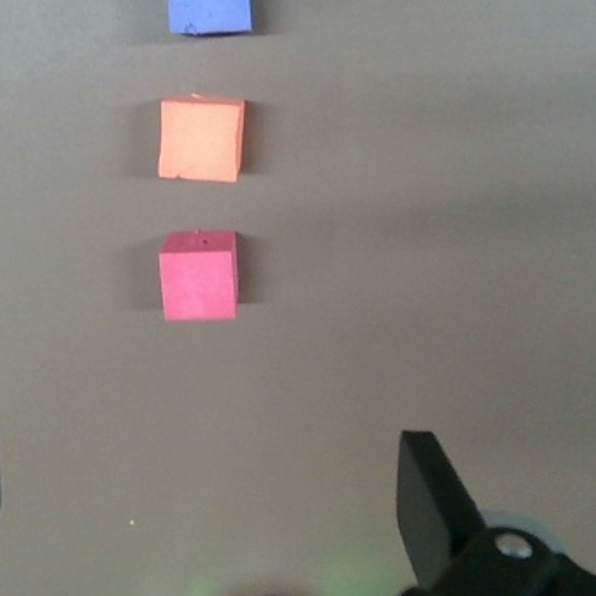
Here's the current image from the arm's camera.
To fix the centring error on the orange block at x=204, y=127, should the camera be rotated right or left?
Left.
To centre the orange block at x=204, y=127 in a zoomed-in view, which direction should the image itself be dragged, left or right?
Right.
